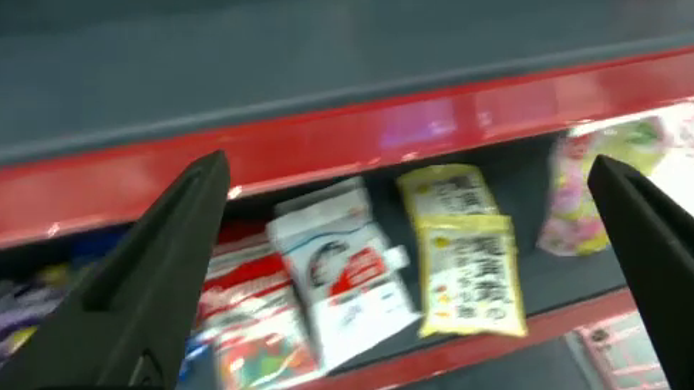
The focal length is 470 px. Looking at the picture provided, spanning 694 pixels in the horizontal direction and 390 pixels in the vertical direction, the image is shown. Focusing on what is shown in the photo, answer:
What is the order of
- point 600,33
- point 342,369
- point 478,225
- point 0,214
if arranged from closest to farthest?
point 0,214 < point 600,33 < point 342,369 < point 478,225

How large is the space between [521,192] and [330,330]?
1.257ft

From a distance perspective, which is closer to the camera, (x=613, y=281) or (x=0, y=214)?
(x=0, y=214)

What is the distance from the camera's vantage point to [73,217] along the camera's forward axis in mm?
265

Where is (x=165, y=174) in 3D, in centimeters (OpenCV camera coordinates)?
(-10.1, -1.1, 26.6)

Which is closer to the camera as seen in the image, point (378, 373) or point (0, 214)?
point (0, 214)

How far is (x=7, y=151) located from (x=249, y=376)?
39.9 centimetres

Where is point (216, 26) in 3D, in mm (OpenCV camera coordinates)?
(-94, -122, 343)

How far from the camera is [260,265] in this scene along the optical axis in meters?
0.629

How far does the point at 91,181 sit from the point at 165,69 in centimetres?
8.9

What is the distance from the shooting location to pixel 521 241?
68.6 cm

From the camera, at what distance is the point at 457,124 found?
28.6 cm

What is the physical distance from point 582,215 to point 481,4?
0.381 metres

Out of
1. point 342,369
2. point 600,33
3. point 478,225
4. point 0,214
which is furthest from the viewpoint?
point 478,225

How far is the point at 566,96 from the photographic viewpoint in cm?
29.3

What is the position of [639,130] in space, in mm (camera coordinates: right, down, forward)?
(379, -84, 578)

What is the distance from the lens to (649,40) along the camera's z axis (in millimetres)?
296

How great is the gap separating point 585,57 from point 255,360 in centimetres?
48.4

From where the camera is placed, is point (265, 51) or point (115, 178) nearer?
point (115, 178)

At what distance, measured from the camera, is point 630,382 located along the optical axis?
97.0 centimetres

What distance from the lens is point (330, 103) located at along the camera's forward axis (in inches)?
10.69

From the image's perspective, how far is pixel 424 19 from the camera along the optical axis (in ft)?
1.080

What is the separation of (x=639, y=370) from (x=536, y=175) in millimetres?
585
